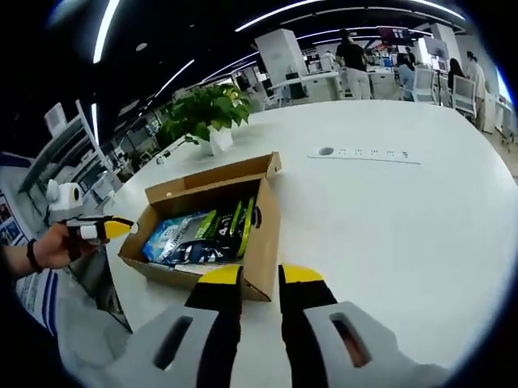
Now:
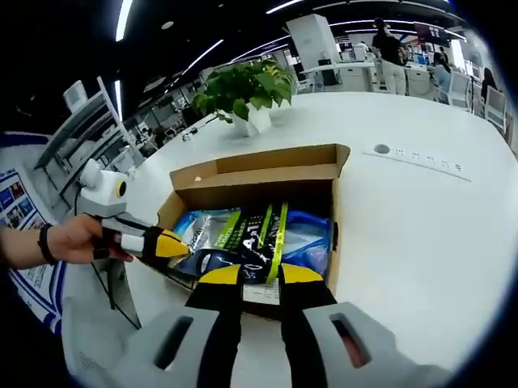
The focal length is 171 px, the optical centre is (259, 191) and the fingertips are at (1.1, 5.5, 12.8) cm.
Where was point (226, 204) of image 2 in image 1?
[190, 210]
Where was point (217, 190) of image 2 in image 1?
[183, 199]
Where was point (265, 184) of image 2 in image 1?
[215, 189]
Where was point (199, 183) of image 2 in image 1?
[169, 196]
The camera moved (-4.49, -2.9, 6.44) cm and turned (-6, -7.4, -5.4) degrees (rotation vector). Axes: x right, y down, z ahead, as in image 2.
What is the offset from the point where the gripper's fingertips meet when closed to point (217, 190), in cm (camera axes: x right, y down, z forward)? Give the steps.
Same point in image 1: (183, 199)
Lens distortion: small
Corrected for the turn = (183, 199) rotated by (6, 7.4, 5.4) degrees = (208, 175)
Disparity in y = 175 − 190 = -15 px
Pixels from centre = 175 − 191 = -16 px
Depth = (focal length × move down − pixels from centre × move ahead) ÷ disparity = (171 × (-2.9) − (-16) × 6.44) ÷ (-15) = (-495.9 − (-103.04)) ÷ (-15) = -392.86 ÷ (-15) = 26.2 cm
Right of the camera ≈ -6.6 cm
Down from the camera ≈ -0.2 cm
Offset = (right, down, depth) − fingertips = (-6.6, -0.2, 26.2) − (1.1, 5.5, 12.8) = (-7.7, -5.7, 13.4) cm
Between the fingers? no
